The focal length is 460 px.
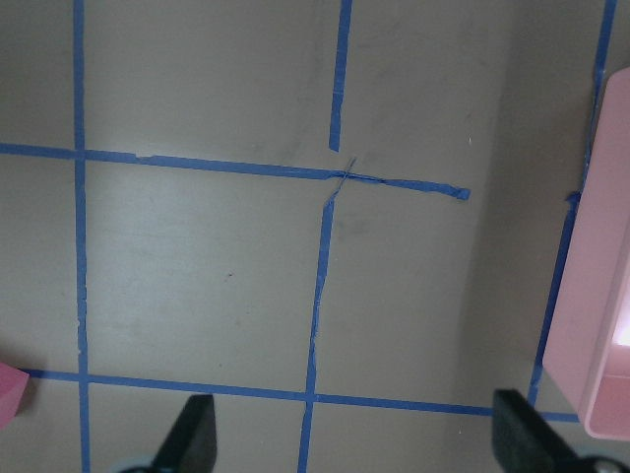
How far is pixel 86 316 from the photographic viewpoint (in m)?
0.476

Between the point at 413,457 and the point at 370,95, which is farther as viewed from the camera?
the point at 413,457

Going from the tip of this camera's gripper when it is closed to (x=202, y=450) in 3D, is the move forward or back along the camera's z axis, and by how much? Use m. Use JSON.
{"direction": "back", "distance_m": 0.030}

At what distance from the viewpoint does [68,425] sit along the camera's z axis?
50.3 cm

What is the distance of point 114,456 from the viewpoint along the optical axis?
20.13 inches

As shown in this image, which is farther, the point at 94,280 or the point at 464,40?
the point at 94,280

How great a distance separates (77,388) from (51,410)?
41 millimetres

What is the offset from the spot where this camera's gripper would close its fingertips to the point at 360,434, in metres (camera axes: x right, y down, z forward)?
(0.037, 0.157, 0.341)

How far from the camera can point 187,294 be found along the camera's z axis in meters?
0.469

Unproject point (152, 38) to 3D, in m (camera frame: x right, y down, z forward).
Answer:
(-0.150, -0.182, 0.417)

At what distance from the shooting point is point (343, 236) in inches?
17.90

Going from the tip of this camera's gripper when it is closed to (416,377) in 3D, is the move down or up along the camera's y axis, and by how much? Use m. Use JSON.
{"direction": "down", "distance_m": 0.091}

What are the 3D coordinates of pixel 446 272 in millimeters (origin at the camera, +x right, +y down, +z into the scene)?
(131, 35, 461)

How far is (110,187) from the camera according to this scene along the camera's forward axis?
0.447 meters

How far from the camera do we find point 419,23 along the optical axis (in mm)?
412

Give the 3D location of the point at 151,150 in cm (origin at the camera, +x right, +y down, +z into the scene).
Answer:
(-15.8, -8.4, 43.9)

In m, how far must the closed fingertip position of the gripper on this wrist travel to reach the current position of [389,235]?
0.306

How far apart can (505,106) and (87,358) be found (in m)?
0.493

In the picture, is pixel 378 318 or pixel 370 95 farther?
pixel 378 318

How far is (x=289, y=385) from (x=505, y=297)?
24.3 centimetres

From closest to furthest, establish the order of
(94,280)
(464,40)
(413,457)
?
(464,40), (94,280), (413,457)

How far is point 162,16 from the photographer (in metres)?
0.413

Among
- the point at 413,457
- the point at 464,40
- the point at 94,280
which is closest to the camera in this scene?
the point at 464,40

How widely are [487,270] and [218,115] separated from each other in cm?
30.5

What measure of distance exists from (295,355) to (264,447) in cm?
11.7

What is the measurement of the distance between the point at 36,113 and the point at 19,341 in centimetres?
23.8

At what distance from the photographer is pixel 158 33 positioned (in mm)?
416
